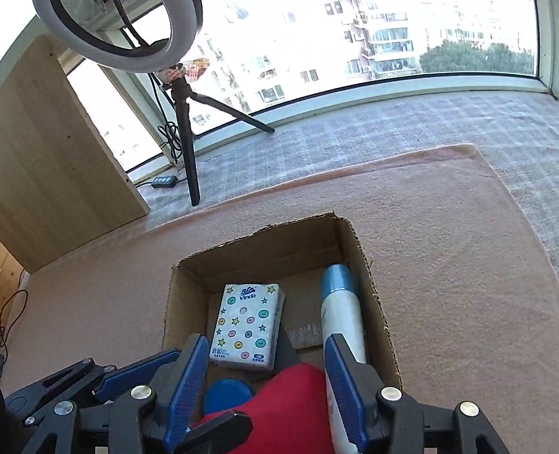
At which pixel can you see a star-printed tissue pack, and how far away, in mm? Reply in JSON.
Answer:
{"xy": [248, 318], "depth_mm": 221}

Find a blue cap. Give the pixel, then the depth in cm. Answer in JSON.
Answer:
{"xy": [337, 280], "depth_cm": 21.9}

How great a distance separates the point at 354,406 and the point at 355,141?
386 millimetres

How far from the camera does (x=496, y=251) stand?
0.216 m

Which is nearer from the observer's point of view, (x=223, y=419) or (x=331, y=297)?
(x=223, y=419)

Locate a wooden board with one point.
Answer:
(40, 150)

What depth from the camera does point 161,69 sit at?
0.985 feet

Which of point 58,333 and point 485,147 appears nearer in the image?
point 485,147

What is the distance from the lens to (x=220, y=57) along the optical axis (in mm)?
432

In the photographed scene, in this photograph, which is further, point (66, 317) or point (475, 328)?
point (66, 317)

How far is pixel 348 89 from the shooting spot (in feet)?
1.562

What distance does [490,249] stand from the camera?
0.720 ft

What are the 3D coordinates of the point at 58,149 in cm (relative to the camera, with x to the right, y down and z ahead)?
(-38.9, -15.9, 36.3)

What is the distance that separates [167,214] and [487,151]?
0.513 metres

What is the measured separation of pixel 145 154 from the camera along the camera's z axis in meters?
0.549

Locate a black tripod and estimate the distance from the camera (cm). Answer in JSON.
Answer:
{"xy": [186, 137], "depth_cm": 38.4}

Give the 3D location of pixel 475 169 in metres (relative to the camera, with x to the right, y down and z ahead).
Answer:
(0.253, -0.084, 0.286)

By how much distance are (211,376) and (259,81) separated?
0.488m

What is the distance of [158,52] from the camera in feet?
0.894

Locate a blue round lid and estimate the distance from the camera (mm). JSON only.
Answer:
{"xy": [226, 394], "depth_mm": 199}

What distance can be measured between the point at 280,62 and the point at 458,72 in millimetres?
369

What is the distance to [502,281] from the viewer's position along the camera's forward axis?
0.643ft

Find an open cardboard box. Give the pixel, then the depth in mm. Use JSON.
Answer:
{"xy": [379, 316], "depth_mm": 165}
